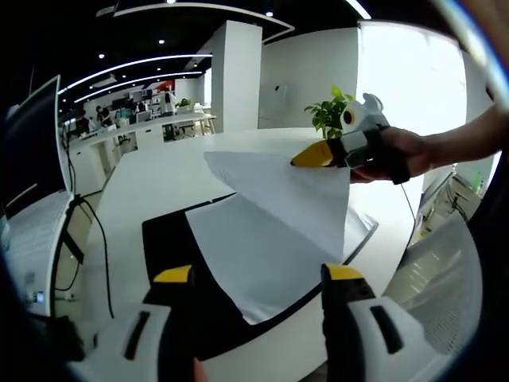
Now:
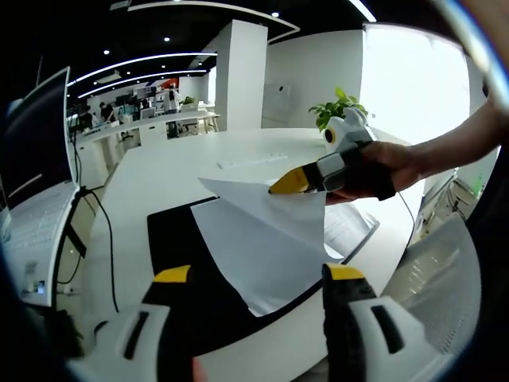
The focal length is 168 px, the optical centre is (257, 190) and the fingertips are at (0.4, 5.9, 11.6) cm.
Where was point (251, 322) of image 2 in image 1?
[246, 330]
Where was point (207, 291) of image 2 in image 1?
[202, 299]
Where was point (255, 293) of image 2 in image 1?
[250, 300]
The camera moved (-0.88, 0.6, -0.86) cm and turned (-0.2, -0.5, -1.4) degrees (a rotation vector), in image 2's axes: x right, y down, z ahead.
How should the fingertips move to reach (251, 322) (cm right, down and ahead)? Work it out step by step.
In image 1: (246, 330)
Lens distortion: too large to triangulate
Depth by eye: about 17.2 cm
Right of the camera: about -0.8 cm
Down from the camera: about 17.5 cm
Offset = (right, down, depth) - fingertips = (-0.8, 17.5, 17.2) - (0.4, 5.9, 11.6) = (-1.2, 11.6, 5.6) cm
Is that point where the fingertips would close? no
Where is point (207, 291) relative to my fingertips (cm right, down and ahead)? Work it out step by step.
In image 1: (202, 299)
Lens distortion: too large to triangulate
Depth by eye: about 20.8 cm
Right of the camera: about -7.3 cm
Down from the camera: about 14.9 cm
Offset = (right, down, depth) - fingertips = (-7.3, 14.9, 20.8) - (0.4, 5.9, 11.6) = (-7.7, 9.0, 9.2) cm
Is that point where the fingertips would close? no
